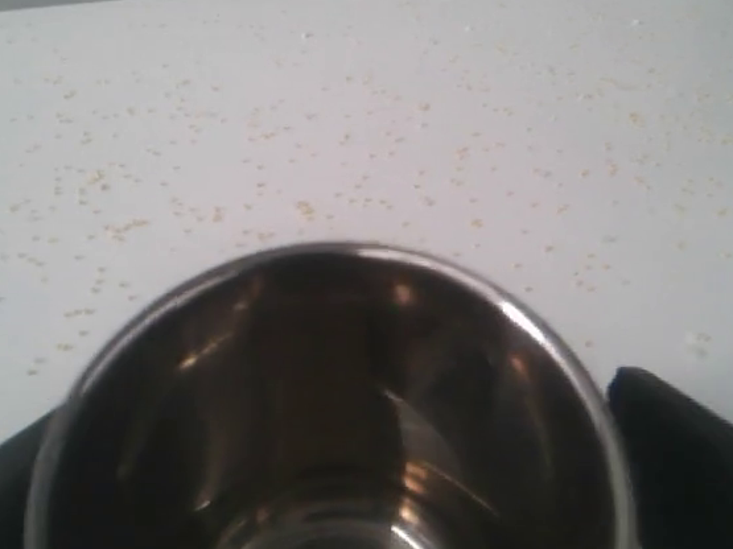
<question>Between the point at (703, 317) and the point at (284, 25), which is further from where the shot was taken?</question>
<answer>The point at (284, 25).</answer>
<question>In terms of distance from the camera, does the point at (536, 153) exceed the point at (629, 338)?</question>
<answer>Yep.</answer>
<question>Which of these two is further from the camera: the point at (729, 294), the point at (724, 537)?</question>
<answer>The point at (729, 294).</answer>
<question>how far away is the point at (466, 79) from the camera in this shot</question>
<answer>11.6 inches.</answer>
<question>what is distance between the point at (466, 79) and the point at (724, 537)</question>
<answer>9.6 inches.</answer>
